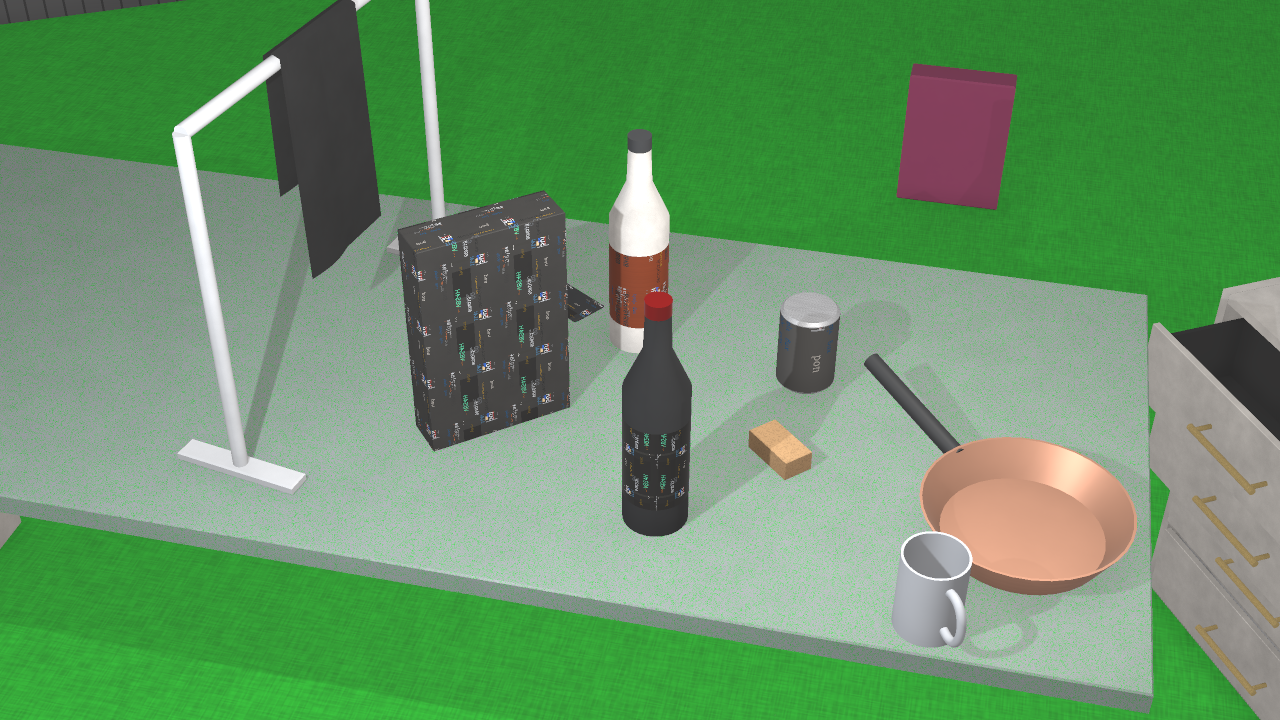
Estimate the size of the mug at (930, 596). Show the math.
True size: about 11.9 cm
Edge pixels: (927, 646), (936, 532)
Size in pixels = sqrt((936 - 927)^2 + (646 - 532)^2) = 114 px
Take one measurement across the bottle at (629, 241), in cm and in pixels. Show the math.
True size: about 7.3 cm
Edge pixels: (609, 241), (668, 241)
Size in pixels = 668 - 609 = 59 px
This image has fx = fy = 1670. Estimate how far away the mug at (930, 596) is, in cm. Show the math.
Depth = focal length * true size / size in pixels = 1670 * 11.9 / 114 = 174.3 cm
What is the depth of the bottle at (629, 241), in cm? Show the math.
Depth = focal length * true size / size in pixels = 1670 * 7.3 / 59 = 206.6 cm
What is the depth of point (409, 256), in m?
1.858
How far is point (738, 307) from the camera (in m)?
2.248
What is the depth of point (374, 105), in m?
4.443
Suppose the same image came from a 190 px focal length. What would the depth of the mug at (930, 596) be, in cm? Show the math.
Depth = focal length * true size / size in pixels = 190 * 11.9 / 114 = 19.8 cm
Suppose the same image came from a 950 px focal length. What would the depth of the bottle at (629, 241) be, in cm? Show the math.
Depth = focal length * true size / size in pixels = 950 * 7.3 / 59 = 117.5 cm
